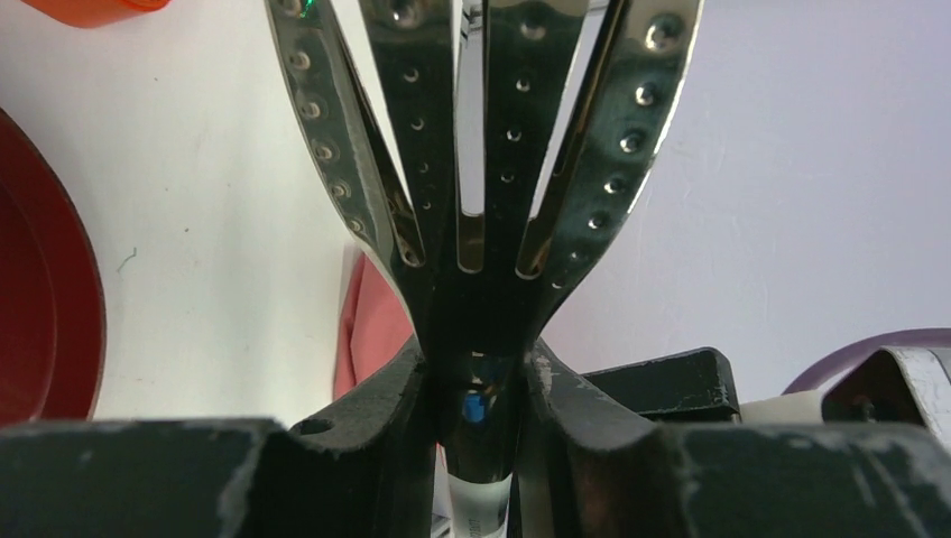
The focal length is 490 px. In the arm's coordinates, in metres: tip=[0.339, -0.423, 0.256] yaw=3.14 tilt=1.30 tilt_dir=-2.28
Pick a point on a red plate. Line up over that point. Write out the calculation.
Red plate: pixel (51, 286)
Where the gripper would land: (44, 300)
Error right in the picture ≈ 0.003 m
Error up in the picture ≈ 0.007 m
Picture right, in the arm's axes = (cos(yaw), sin(yaw)) = (cos(3.14), sin(3.14)) = (-1.000, 0.002)
Picture up, in the arm's axes = (-sin(yaw), cos(yaw)) = (-0.002, -1.000)
Move = error right × picture right + error up × picture up = 0.003 × (-1.000, 0.002) + 0.007 × (-0.002, -1.000) = (-0.003, -0.007) m
New position = tip + move = (0.339, -0.423) + (-0.003, -0.007) = (0.336, -0.430) m
Length of the move = √((-0.003)² + (-0.007)²) = 0.008 m
Lined up before the move (within 0.02 m)? 0.008 < 0.02, so yes
